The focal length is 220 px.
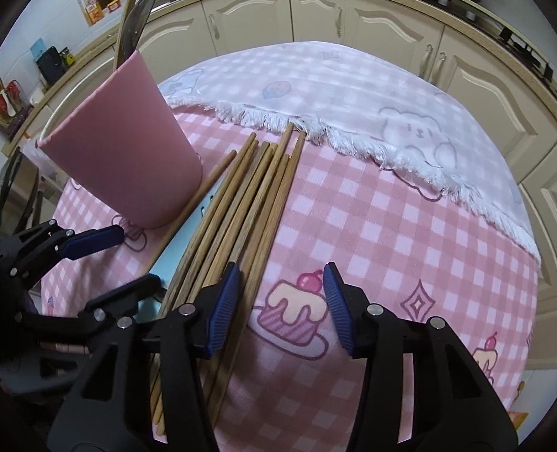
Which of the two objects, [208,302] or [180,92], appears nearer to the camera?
[208,302]

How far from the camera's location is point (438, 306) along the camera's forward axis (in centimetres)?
10.8

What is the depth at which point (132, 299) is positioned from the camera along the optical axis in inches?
4.08

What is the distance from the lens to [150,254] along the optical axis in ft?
0.48

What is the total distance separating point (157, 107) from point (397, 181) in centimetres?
16.7

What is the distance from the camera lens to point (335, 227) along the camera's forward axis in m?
0.14

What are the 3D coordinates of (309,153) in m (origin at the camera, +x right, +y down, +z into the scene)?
(0.024, -0.056, 0.162)

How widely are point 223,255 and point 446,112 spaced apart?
0.868 ft

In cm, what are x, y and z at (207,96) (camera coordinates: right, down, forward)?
(-7.9, -14.1, 20.2)

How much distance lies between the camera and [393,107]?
0.555 ft

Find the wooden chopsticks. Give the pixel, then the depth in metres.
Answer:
[241, 208], 0.147 metres

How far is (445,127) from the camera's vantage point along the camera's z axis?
156 millimetres

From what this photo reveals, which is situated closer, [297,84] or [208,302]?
[208,302]

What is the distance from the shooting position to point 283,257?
0.14 metres

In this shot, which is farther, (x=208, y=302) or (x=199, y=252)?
(x=199, y=252)

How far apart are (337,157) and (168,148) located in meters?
0.12

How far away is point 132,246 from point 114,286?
0.126 feet

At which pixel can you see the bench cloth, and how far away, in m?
[387, 222], 0.134 m

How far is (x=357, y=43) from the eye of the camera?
575 millimetres
